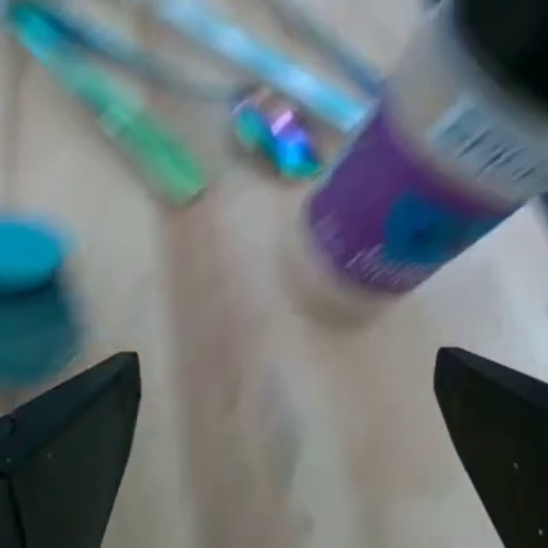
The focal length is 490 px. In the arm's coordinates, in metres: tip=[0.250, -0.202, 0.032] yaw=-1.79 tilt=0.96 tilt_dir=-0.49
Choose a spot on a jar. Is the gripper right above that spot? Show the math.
Jar: at (463, 152)
Going straight down, the gripper lands at: (227, 413)
Offset right in the image ≈ 0.021 m
Offset up in the image ≈ 0.031 m
Image right, in the arm's axes = (cos(yaw), sin(yaw)) = (cos(-1.79), sin(-1.79)) = (-0.217, -0.976)
Image up, in the arm's axes = (-sin(yaw), cos(yaw)) = (0.976, -0.217)
Move = offset right × image right + offset up × image up = 0.021 × (-0.217, -0.976) + 0.031 × (0.976, -0.217) = (0.026, -0.027) m
Goal = tip + move = (0.250, -0.202) + (0.026, -0.027) = (0.276, -0.229) m
Length of the move = √(0.026² + (-0.027)²) = 0.037 m
Lined up (within 0.02 m)? 0.037 ≥ 0.02, so no
